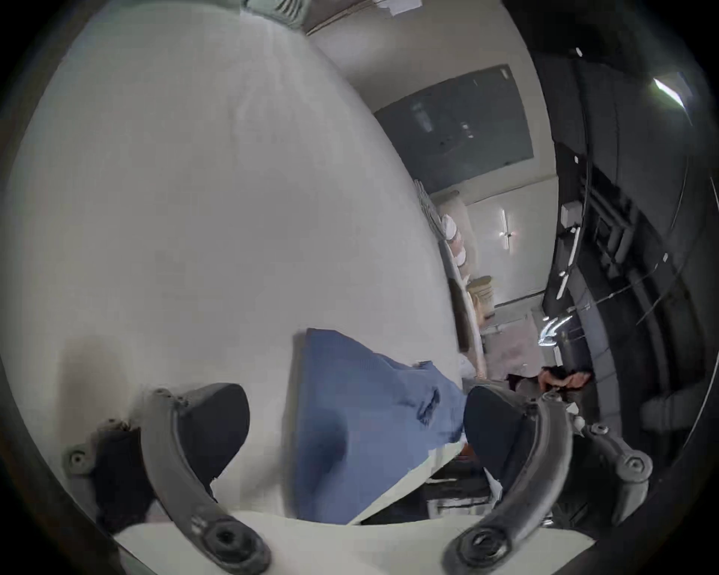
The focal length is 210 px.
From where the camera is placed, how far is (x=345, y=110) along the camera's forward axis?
1.310 feet

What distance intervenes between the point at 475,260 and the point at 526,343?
12.545 ft

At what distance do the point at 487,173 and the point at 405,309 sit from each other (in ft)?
10.55

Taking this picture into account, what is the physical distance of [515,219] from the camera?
2.94 metres

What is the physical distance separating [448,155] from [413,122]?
0.66 meters

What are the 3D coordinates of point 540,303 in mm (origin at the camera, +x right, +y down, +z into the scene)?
(5236, 477, 4720)

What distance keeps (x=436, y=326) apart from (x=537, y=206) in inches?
148.81

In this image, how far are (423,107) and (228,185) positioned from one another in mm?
2876

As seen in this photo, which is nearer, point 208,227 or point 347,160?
point 208,227

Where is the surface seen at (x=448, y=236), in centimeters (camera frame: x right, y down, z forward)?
(122.7, -70.9, 274.4)

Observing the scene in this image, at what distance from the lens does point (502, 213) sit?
2.92m

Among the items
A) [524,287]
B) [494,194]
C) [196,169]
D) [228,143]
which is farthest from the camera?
[524,287]

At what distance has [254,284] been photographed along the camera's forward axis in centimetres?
12.8

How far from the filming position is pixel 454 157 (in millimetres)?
2376

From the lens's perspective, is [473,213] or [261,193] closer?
[261,193]

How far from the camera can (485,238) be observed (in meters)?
3.38

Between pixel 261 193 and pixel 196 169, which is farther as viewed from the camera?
pixel 261 193

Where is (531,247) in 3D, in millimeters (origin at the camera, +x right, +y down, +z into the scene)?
(3452, -799, 3324)

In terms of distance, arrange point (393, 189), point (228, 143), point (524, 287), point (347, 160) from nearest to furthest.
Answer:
point (228, 143)
point (347, 160)
point (393, 189)
point (524, 287)

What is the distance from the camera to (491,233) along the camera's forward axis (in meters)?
3.28

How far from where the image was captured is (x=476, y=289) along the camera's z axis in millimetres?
4344

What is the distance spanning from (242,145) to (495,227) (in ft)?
13.18

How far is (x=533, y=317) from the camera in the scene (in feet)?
16.38
